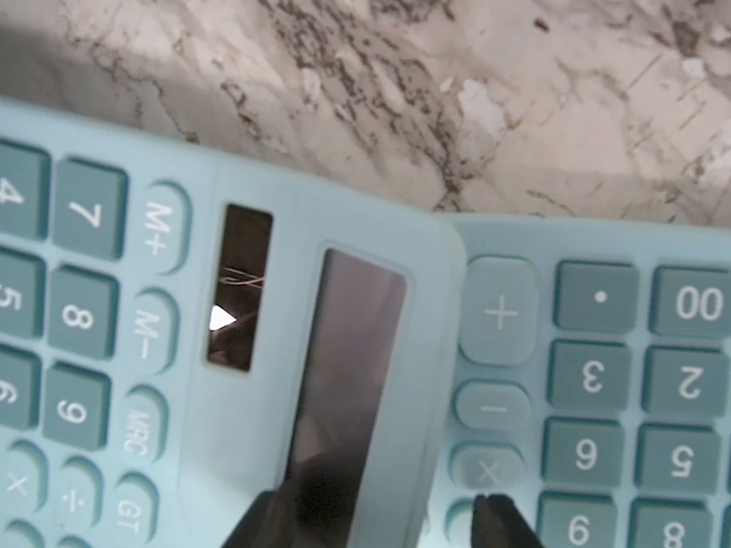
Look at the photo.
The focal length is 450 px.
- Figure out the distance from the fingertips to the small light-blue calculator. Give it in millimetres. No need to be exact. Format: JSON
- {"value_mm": 64}
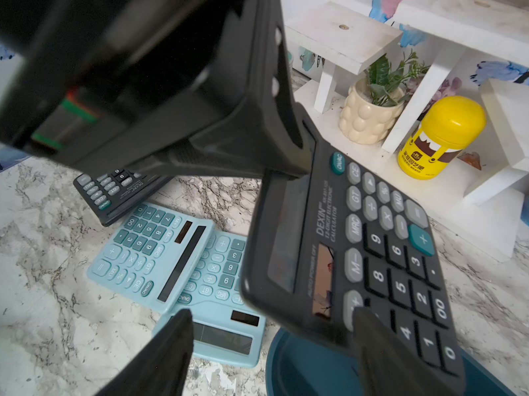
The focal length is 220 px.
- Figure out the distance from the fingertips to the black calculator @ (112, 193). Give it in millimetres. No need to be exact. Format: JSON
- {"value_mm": 341}
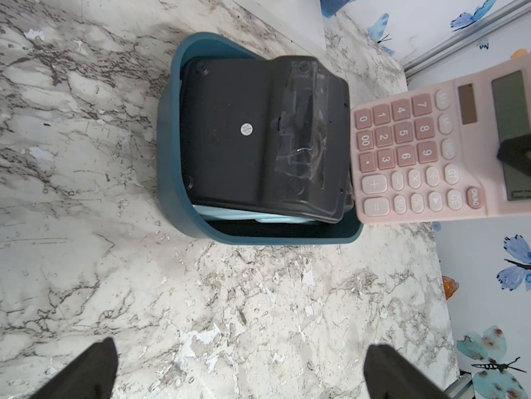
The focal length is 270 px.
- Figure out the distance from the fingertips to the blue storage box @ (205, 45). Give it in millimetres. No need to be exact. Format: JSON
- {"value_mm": 214}
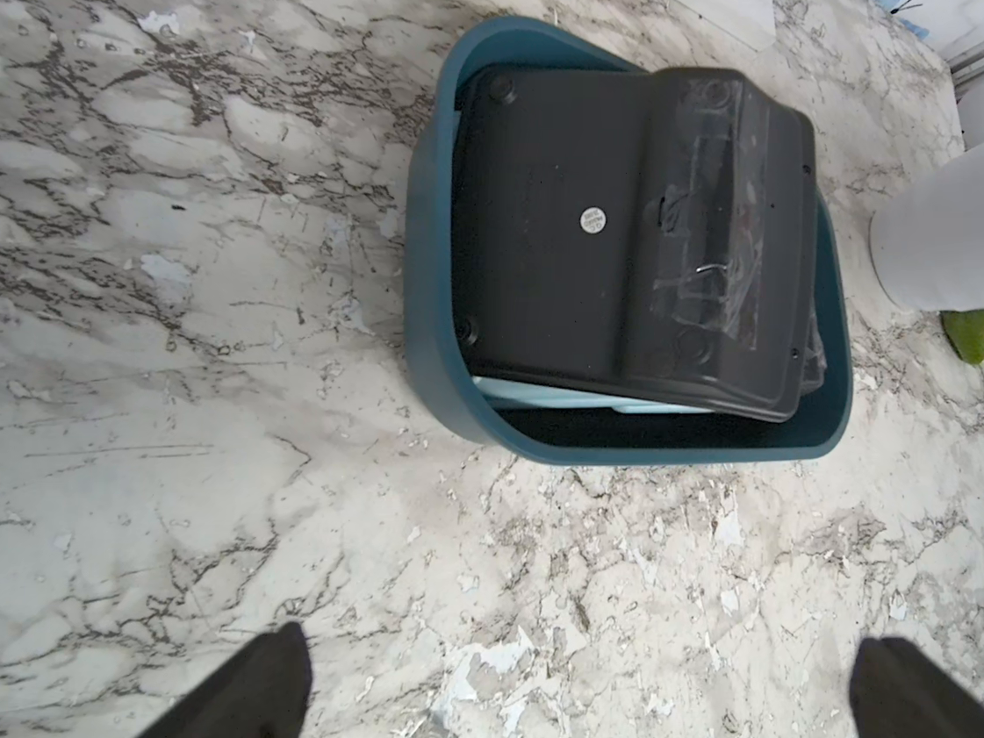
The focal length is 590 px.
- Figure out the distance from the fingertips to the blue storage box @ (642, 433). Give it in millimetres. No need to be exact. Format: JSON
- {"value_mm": 154}
